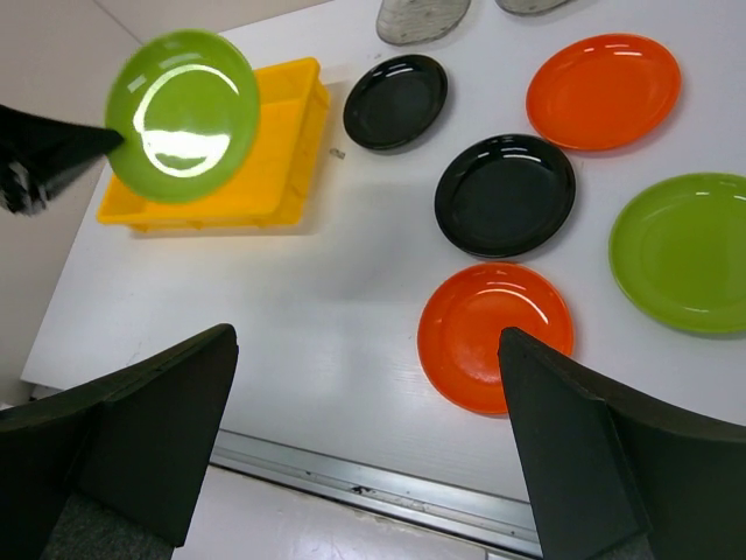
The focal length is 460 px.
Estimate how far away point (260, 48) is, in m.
0.80
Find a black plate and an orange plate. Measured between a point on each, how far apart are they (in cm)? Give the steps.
Black plate: at (506, 193), depth ~ 50.6 cm
Orange plate: at (487, 298), depth ~ 47.5 cm
Offset in the image plane ~ 11.8 cm
Depth offset = 50.6 - 47.5 = 3.1 cm
Distance = sqrt(offset in the image plane**2 + depth offset**2) = sqrt(11.8**2 + 3.1**2) = 12.2 cm
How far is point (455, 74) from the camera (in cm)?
59.9
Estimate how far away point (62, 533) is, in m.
0.07
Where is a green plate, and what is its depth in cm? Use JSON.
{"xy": [677, 244], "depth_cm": 41.7}
